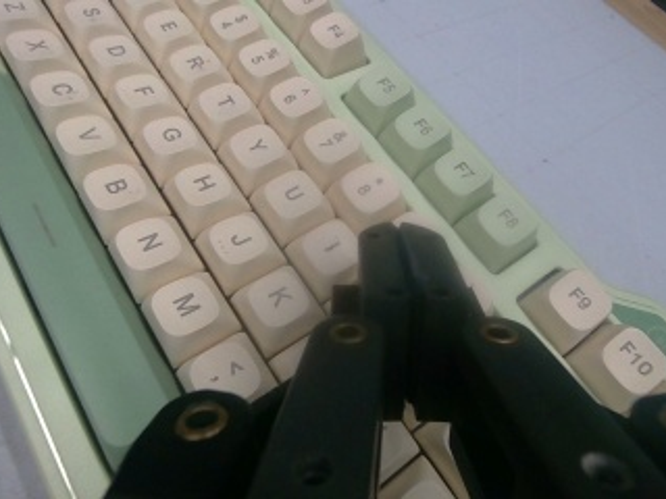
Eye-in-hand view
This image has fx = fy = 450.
The range from the camera to the surface at (596, 61) is 0.24 m.
The range from the camera to the surface at (30, 402) is 0.10 m.
The range from the camera to the surface at (184, 102) is 0.14 m.
